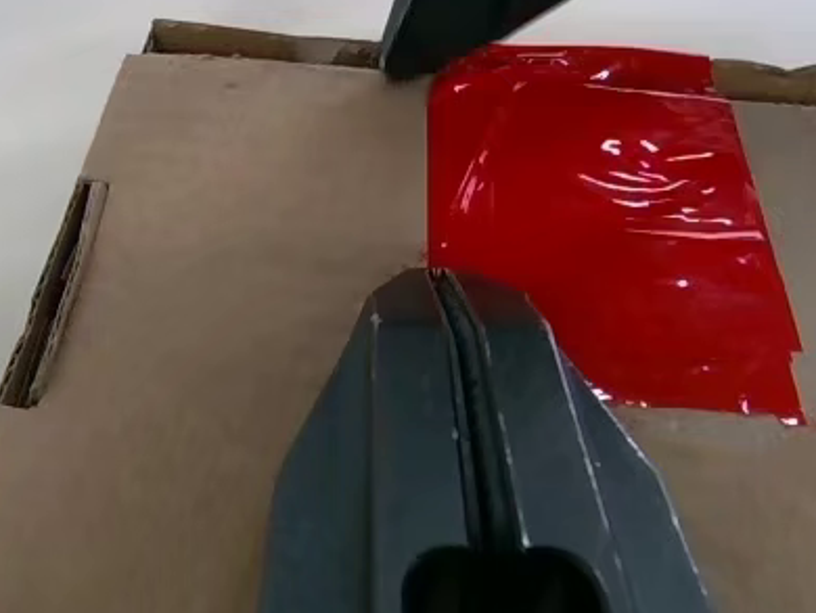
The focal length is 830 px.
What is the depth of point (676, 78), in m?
0.130
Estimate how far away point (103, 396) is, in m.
0.094
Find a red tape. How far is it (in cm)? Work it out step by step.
Pixel: (588, 172)
Endpoints: (429, 235), (766, 235)
Size in pixels = 766 - 429 = 337 px
Actual size ≈ 4.6 cm
Depth = focal length × actual size / size in pixels = 830 × 4.6 / 337 = 11.3 cm
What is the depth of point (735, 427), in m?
0.095
